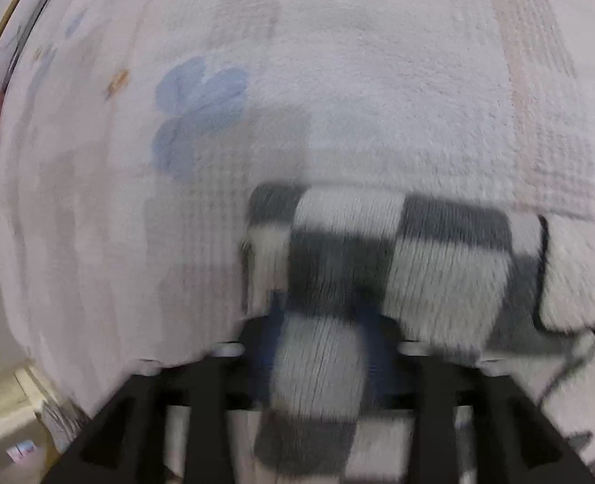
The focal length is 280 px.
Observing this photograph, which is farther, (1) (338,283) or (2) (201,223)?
(2) (201,223)

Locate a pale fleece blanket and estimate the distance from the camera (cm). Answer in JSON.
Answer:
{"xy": [364, 74], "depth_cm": 13.7}

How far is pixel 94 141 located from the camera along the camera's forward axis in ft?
0.698

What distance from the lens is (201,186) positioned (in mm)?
180

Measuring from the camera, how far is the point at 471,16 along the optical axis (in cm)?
11.0

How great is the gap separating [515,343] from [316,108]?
173mm

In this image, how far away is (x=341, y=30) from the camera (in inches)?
5.40

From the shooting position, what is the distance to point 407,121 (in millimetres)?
135

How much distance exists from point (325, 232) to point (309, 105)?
8.0cm

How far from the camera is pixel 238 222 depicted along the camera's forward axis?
6.79 inches

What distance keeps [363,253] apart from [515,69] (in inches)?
6.35

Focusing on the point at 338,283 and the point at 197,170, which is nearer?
the point at 338,283

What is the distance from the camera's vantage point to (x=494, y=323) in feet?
0.339

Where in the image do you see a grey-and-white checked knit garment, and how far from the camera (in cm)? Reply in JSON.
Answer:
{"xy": [391, 263], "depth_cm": 11.5}

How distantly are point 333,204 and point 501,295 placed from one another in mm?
94

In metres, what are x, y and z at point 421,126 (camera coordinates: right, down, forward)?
(0.069, -0.065, 0.133)

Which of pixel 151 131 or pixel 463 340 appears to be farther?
pixel 151 131

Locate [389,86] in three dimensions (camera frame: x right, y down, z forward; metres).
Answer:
(0.052, -0.091, 0.135)

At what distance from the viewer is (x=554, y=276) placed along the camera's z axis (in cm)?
9.2
